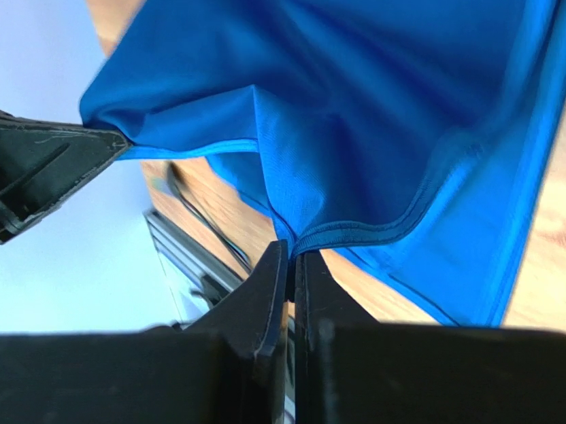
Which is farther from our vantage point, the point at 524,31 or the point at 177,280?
the point at 177,280

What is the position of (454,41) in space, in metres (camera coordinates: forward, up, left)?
(0.188, 0.075, -0.075)

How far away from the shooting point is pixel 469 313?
251 millimetres

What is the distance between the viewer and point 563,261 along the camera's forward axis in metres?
0.193

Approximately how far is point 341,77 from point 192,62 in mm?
94

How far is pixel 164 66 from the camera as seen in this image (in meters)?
0.269

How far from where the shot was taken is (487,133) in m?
0.194

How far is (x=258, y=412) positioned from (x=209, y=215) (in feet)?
1.570

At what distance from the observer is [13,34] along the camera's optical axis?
0.570 m

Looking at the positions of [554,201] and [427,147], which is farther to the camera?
[427,147]

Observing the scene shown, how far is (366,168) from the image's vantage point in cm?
23.1

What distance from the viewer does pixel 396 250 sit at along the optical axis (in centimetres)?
27.9

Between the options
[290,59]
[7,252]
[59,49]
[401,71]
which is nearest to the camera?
[401,71]

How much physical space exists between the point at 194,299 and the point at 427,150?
57.6 cm

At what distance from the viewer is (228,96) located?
0.257 metres

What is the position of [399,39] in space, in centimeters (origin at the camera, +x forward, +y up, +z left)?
(21.0, 8.5, -5.7)

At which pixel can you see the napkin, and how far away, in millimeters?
(392, 88), 220 millimeters

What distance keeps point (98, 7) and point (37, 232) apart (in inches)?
14.28
